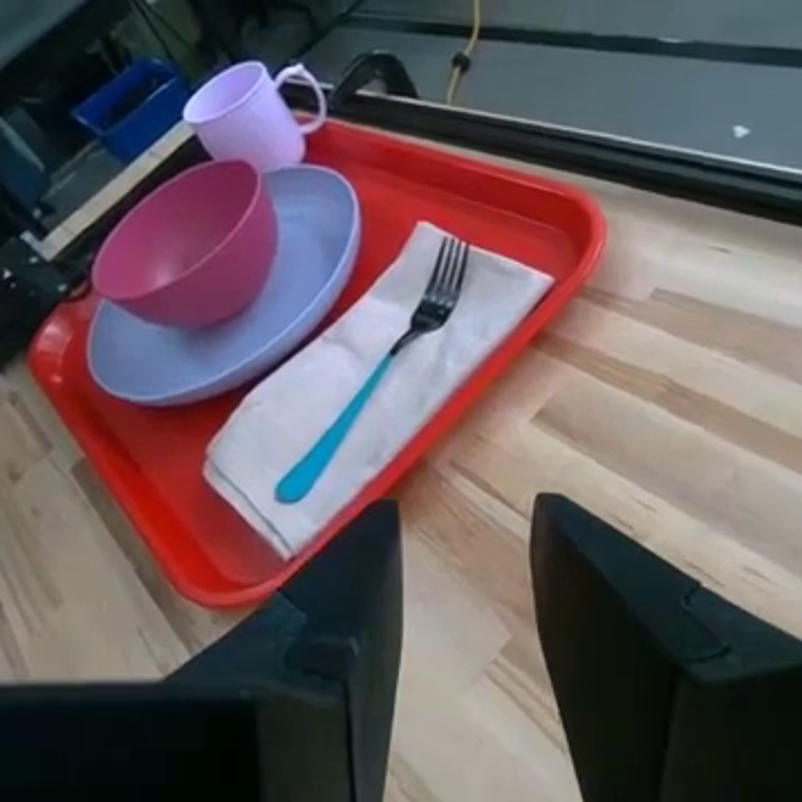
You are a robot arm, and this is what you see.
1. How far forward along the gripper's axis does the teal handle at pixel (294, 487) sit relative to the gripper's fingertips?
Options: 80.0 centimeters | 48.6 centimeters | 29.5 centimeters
29.5 centimeters
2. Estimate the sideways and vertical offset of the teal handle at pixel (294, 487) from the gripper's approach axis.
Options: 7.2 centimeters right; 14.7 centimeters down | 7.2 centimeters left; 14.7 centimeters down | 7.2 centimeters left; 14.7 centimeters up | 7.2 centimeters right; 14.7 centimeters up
7.2 centimeters left; 14.7 centimeters down
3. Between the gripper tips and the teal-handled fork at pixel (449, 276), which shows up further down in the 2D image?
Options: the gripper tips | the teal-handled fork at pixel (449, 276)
the gripper tips
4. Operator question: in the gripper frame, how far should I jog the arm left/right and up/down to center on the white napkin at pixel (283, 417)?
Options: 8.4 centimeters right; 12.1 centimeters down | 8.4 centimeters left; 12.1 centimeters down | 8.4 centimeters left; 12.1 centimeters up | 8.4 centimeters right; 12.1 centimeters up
8.4 centimeters left; 12.1 centimeters down
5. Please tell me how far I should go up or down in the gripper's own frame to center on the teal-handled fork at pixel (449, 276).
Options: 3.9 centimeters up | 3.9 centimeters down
3.9 centimeters down
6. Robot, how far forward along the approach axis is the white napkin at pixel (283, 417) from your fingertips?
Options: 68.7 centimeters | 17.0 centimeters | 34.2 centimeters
34.2 centimeters
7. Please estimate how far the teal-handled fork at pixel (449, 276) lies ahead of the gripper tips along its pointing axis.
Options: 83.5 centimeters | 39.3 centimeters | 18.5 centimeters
39.3 centimeters
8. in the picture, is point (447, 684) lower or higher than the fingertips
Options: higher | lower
lower
